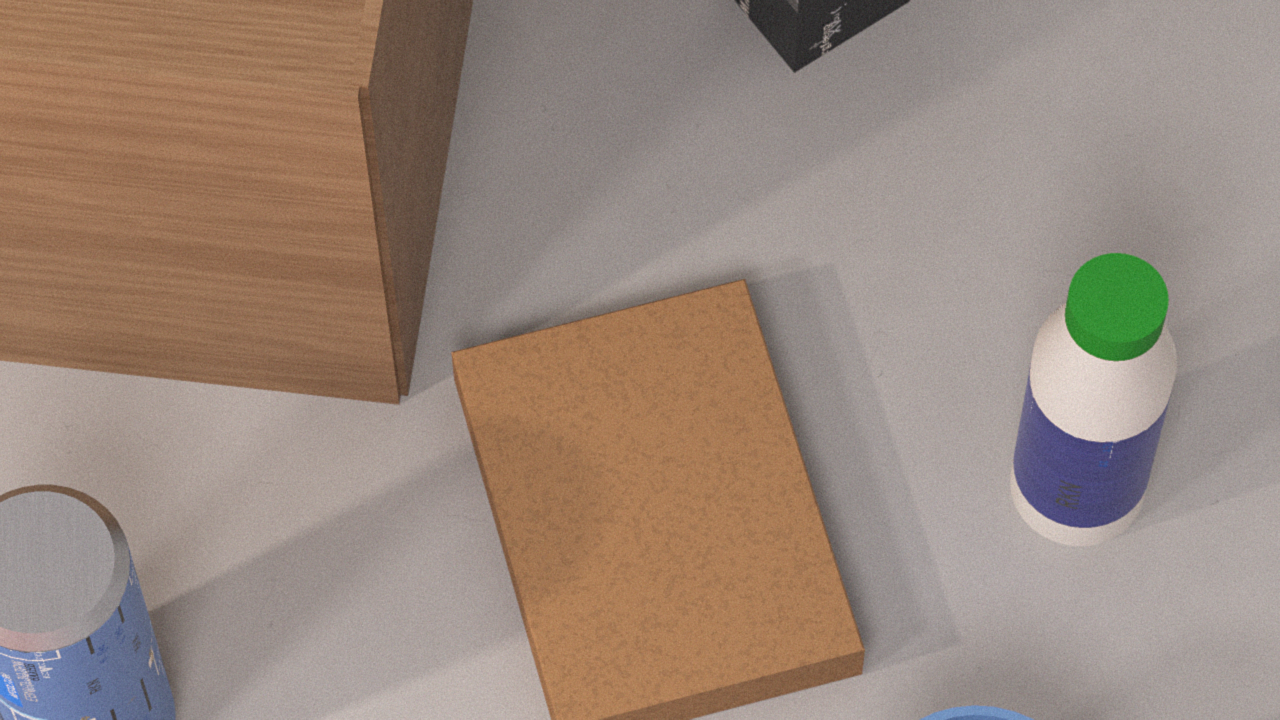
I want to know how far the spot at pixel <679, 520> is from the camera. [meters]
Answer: 1.33 meters
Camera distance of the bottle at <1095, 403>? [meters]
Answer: 1.26 meters
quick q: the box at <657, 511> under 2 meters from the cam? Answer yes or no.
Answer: Yes
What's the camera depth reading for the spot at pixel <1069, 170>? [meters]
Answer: 1.41 meters
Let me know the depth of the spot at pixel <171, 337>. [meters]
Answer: 1.35 meters
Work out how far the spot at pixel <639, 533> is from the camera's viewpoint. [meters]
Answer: 1.33 meters
